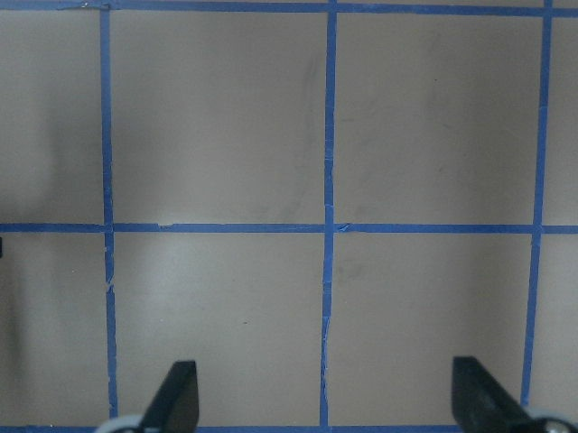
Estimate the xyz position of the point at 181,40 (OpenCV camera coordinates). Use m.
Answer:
(-0.116, -0.190, 0.448)

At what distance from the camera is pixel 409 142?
0.461 m

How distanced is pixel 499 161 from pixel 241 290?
322 mm

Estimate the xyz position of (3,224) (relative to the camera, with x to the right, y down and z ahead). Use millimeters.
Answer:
(-315, 7, 458)

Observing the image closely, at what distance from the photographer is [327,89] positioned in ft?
1.492

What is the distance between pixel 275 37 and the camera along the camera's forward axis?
449 mm

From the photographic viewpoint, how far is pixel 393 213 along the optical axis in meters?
0.467

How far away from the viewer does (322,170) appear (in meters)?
0.462

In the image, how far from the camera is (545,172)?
467 millimetres

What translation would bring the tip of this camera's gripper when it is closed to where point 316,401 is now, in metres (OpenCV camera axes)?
(0.018, 0.155, 0.323)

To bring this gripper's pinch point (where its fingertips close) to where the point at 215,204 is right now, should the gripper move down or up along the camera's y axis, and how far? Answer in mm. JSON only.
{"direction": "up", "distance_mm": 73}

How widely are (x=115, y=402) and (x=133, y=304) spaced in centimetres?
11.7

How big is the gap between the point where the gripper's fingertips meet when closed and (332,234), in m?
0.312

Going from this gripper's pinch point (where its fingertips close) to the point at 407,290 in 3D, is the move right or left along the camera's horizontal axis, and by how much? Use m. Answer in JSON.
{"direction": "right", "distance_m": 0.121}

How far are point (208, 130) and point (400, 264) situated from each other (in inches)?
10.24

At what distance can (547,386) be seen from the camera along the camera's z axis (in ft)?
1.600

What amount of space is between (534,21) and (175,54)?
1.278 ft

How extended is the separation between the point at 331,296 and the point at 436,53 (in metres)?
0.290

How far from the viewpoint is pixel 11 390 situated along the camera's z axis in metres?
0.472

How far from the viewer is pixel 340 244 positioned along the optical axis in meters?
0.469

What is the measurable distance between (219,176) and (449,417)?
38.5cm

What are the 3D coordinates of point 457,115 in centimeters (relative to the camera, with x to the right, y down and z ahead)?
(18.3, -11.2, 46.0)
